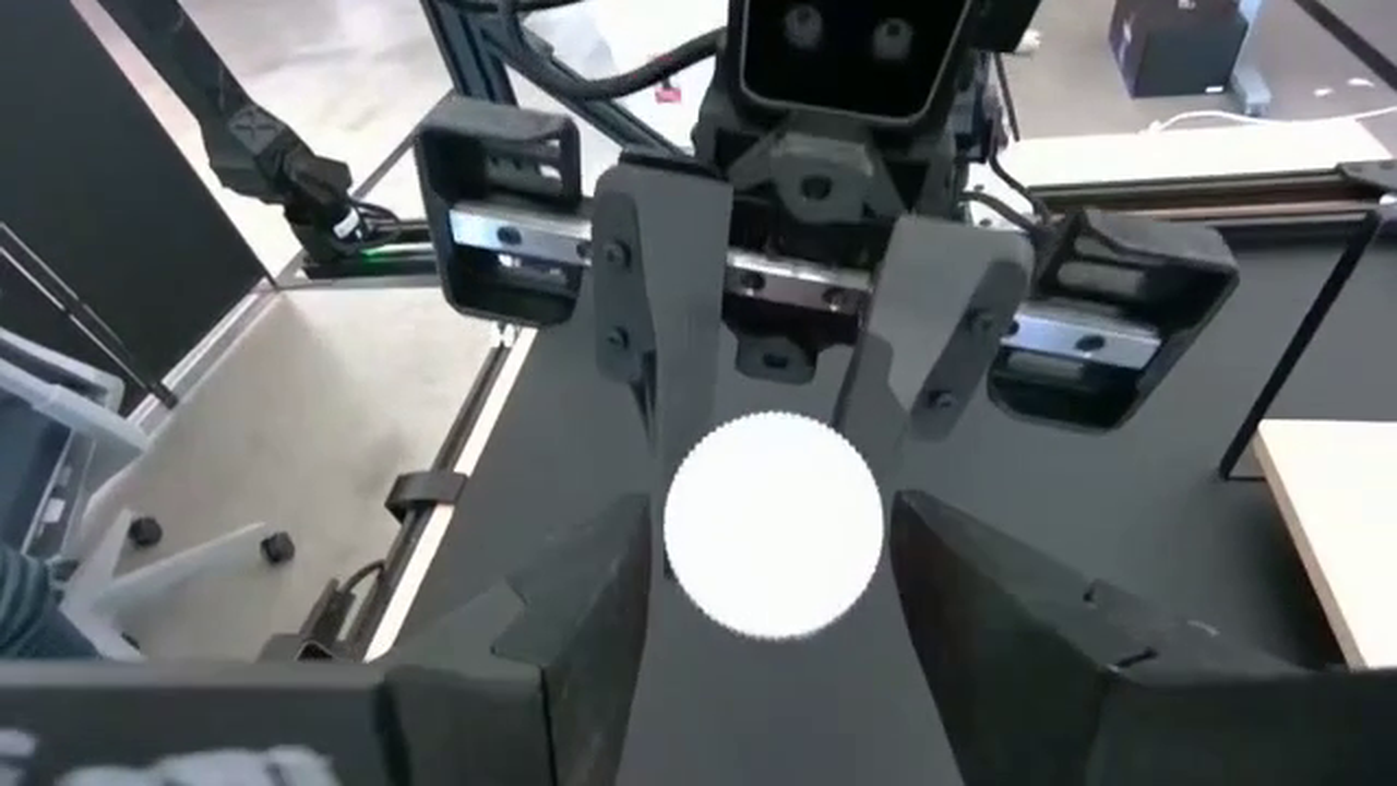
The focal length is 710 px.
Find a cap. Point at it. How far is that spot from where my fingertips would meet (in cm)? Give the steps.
Where the fingertips would meet: pixel (769, 516), depth ≈ 10.9 cm
Cap: pixel (769, 527), depth ≈ 8.4 cm
Forward = object depth - fingertip depth = 8.4 - 10.9 = -2.5 cm
Right of the fingertips ≈ -0.2 cm
Down from the fingertips ≈ -0.3 cm
Total distance = √(forward² + right² + down²) = √((-2.5)² + (-0.2)² + (-0.3)²) = 2.5 cm
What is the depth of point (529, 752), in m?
0.054
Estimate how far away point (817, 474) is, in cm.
8.5
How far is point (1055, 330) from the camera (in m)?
0.167
